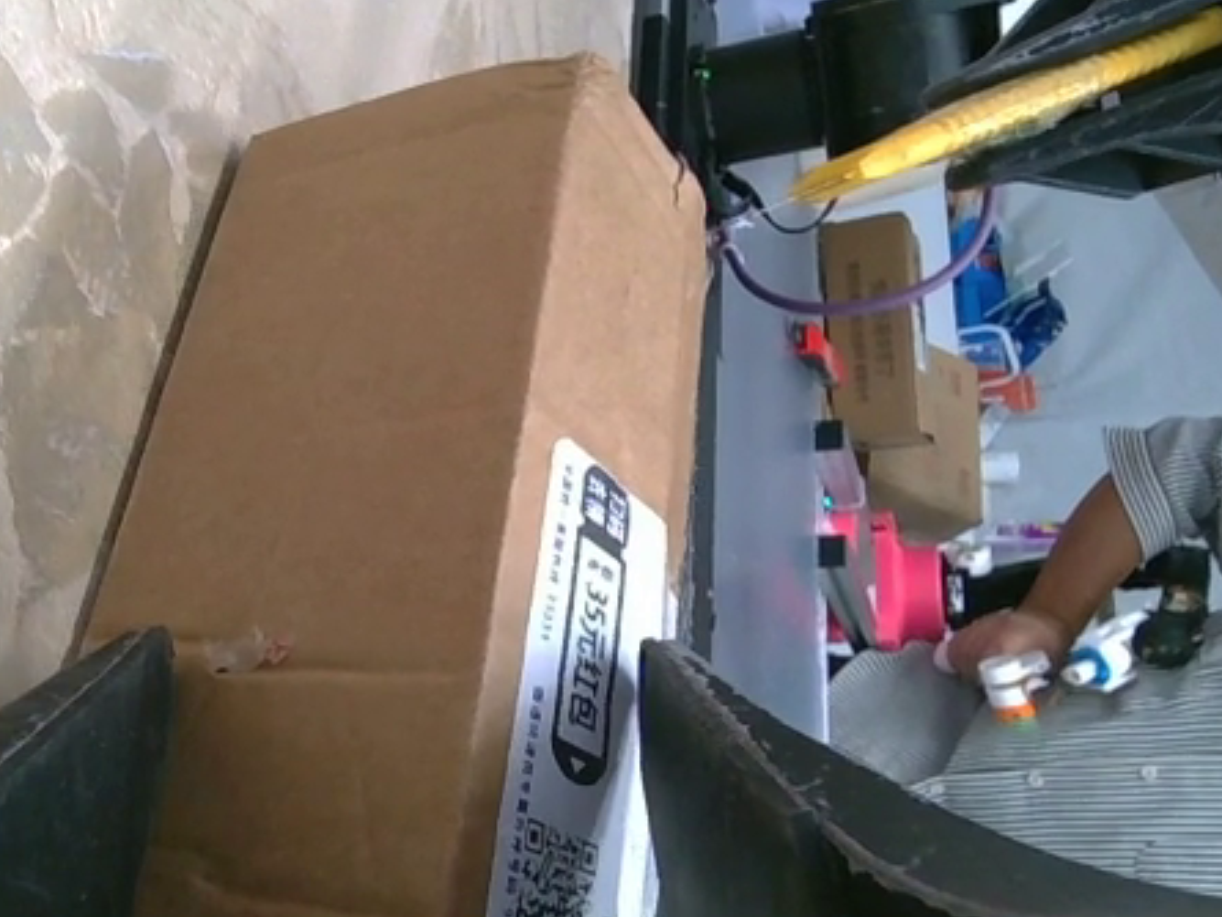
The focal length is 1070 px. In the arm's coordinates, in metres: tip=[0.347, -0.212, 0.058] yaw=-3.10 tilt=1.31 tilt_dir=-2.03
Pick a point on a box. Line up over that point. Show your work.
Box: at (416, 473)
Going straight down, the gripper lands at: (400, 660)
Offset right in the picture ≈ -0.008 m
Offset up in the picture ≈ 0.024 m
Picture right, in the arm's axes = (cos(yaw), sin(yaw)) = (cos(-3.10), sin(-3.10)) = (-0.999, -0.042)
Picture up, in the arm's axes = (-sin(yaw), cos(yaw)) = (0.042, -0.999)
Move = offset right × picture right + offset up × picture up = -0.008 × (-0.999, -0.042) + 0.024 × (0.042, -0.999) = (0.009, -0.024) m
New position = tip + move = (0.347, -0.212) + (0.009, -0.024) = (0.356, -0.236) m
Distance to move = √(0.009² + (-0.024)²) = 0.026 m
Lined up before the move (within 0.02 m)? 0.026 ≥ 0.02, so no
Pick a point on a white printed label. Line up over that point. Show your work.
White printed label: at (572, 874)
Going straight down, the gripper lands at: (400, 660)
Offset right in the picture ≈ -0.001 m
Offset up in the picture ≈ -0.026 m
Picture right, in the arm's axes = (cos(yaw), sin(yaw)) = (cos(-3.10), sin(-3.10)) = (-0.999, -0.042)
Picture up, in the arm's axes = (-sin(yaw), cos(yaw)) = (0.042, -0.999)
Move = offset right × picture right + offset up × picture up = -0.001 × (-0.999, -0.042) + (-0.026) × (0.042, -0.999) = (0.000, 0.026) m
New position = tip + move = (0.347, -0.212) + (0.000, 0.026) = (0.347, -0.186) m
Distance to move = √(0.000² + 0.026²) = 0.026 m
Lined up before the move (within 0.02 m)? 0.026 ≥ 0.02, so no
